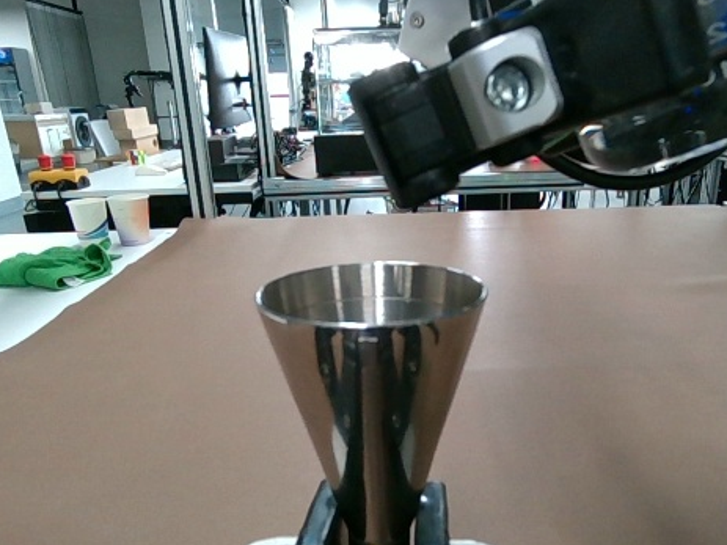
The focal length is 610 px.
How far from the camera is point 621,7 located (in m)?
0.155

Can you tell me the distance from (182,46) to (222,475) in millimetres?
991

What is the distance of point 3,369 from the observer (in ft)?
2.099

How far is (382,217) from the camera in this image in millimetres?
1267

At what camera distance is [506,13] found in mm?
179

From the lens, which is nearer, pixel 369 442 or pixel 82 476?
pixel 369 442

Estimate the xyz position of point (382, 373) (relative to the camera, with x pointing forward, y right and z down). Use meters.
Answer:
(0.103, 0.003, 0.017)

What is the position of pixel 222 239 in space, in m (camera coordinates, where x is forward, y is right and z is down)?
(1.140, -0.254, -0.058)

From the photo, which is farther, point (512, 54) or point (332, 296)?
point (512, 54)

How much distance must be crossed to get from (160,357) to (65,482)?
0.707ft

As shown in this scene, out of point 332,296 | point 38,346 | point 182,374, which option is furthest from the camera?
point 38,346

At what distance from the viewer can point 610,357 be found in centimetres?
57.9

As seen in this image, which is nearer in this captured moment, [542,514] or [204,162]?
[542,514]

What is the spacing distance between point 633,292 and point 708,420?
318 mm

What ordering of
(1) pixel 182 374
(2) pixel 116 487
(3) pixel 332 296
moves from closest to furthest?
(3) pixel 332 296, (2) pixel 116 487, (1) pixel 182 374

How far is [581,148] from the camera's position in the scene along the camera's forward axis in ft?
0.621

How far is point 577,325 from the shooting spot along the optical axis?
0.660 metres

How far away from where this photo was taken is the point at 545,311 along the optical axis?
2.324 feet

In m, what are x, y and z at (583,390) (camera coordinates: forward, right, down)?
(0.519, 0.195, 0.104)

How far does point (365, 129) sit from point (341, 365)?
4.32 inches

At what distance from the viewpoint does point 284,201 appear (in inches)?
75.16

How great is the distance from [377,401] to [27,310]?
873 millimetres

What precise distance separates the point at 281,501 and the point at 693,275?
672mm
